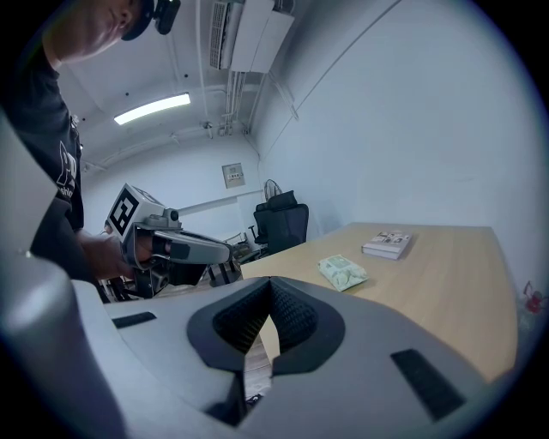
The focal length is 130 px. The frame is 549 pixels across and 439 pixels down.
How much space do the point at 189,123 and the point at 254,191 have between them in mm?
2171

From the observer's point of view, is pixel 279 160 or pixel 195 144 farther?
pixel 195 144

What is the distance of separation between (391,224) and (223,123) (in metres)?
3.37

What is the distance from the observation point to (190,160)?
2.61m

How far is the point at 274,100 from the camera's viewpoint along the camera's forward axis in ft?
5.58

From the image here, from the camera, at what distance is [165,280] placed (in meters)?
0.15

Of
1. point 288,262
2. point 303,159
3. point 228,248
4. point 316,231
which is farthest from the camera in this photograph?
point 316,231

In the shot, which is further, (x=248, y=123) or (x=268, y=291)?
(x=248, y=123)

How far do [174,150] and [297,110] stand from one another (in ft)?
9.46

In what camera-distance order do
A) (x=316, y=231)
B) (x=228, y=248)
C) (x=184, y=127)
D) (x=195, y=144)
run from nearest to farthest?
(x=228, y=248)
(x=316, y=231)
(x=184, y=127)
(x=195, y=144)

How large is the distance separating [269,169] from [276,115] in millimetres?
1091

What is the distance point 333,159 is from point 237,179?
239.6 cm

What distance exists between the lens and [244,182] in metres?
3.07

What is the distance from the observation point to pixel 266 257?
31.27 inches

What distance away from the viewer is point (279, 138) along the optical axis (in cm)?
196.1

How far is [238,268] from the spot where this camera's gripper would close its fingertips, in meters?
2.59

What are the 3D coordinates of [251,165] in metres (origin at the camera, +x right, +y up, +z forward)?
(-0.527, 1.253, 3.114)

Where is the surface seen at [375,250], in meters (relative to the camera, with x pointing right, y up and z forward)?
(0.442, -0.155, 0.462)

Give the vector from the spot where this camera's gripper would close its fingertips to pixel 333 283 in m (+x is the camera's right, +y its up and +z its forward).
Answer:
(0.203, -0.169, 0.261)

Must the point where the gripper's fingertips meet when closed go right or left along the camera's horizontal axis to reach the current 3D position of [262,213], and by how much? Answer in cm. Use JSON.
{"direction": "left", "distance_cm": 21.6}

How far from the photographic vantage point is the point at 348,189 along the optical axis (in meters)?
1.05

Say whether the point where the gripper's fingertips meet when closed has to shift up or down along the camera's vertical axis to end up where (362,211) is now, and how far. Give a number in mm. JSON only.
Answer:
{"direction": "up", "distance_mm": 82}

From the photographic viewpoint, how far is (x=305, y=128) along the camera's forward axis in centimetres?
132.4

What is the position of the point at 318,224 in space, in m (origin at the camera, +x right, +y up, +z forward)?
(0.588, -0.121, 1.601)

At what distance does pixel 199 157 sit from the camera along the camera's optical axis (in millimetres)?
2688

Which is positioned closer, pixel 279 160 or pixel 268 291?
pixel 268 291

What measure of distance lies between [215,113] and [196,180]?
153.2 cm
